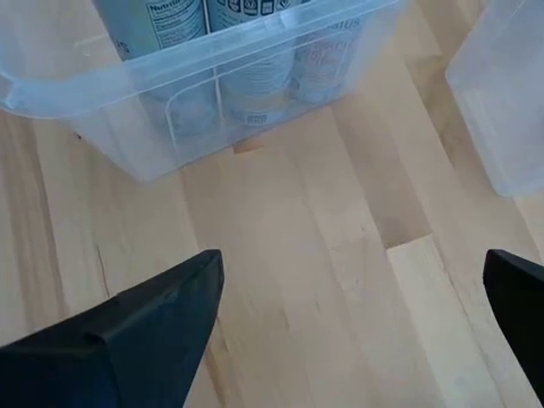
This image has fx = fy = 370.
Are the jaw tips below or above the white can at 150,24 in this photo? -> below
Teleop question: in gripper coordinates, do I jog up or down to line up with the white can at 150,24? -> up
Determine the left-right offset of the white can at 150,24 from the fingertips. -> 10.0 centimeters to the left
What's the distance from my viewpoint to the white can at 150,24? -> 18.6 centimeters
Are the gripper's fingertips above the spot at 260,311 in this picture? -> yes
